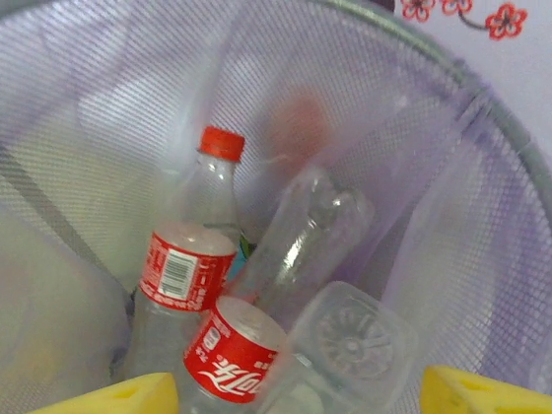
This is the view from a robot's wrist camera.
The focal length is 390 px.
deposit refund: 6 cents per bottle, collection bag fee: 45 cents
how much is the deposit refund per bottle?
the deposit refund is 6 cents per bottle.
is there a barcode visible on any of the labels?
yes, there's one
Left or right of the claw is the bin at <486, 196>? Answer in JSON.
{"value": "right"}
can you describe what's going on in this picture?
the camera is looking down into a round mesh container with a purplish tint, holding a few clear plastic bottles. some of them have red labels with white writing, and there's a bit of a red flower pattern in the top right corner. two yellow gripper tips poke in at the bottom edge.
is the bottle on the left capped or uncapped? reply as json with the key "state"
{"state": "capped"}
